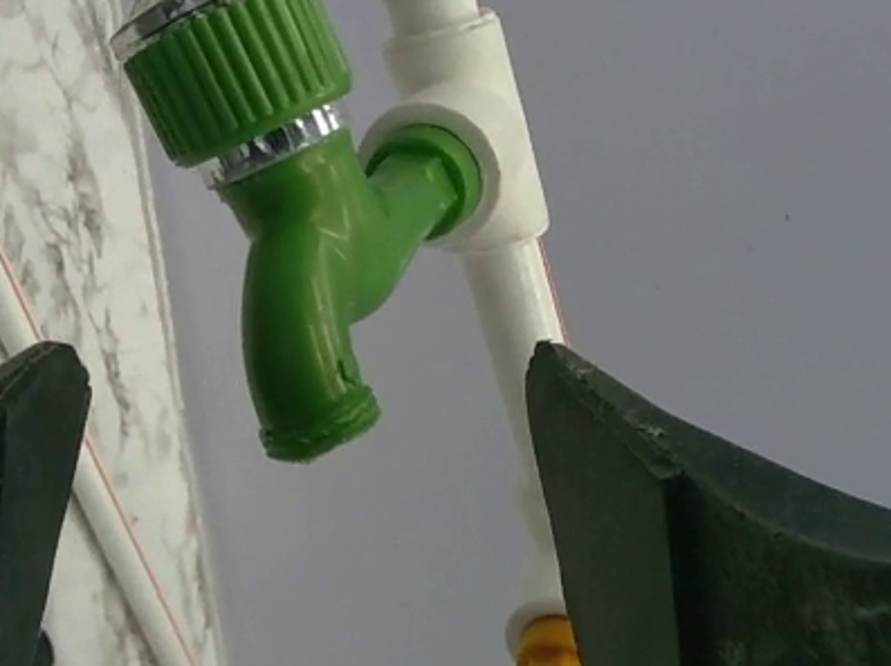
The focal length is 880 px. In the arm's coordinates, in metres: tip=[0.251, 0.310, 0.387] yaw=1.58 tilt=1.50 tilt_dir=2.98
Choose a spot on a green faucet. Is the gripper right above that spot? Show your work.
Green faucet: at (295, 234)
Where the gripper would land: (300, 356)
Error right in the image ≈ -0.009 m
Error up in the image ≈ 0.018 m
Image right, in the arm's axes = (cos(yaw), sin(yaw)) = (cos(1.58), sin(1.58)) = (-0.009, 1.000)
Image up, in the arm's axes = (-sin(yaw), cos(yaw)) = (-1.000, -0.009)
Move = error right · image right + error up · image up = -0.009 · (-0.009, 1.000) + 0.018 · (-1.000, -0.009) = (-0.018, -0.009) m
Goal = tip + move = (0.251, 0.310) + (-0.018, -0.009) = (0.233, 0.301) m
Distance to move = √((-0.018)² + (-0.009)²) = 0.02012 m
Lined up (within 0.02 m)? 0.02012 ≥ 0.02, so no
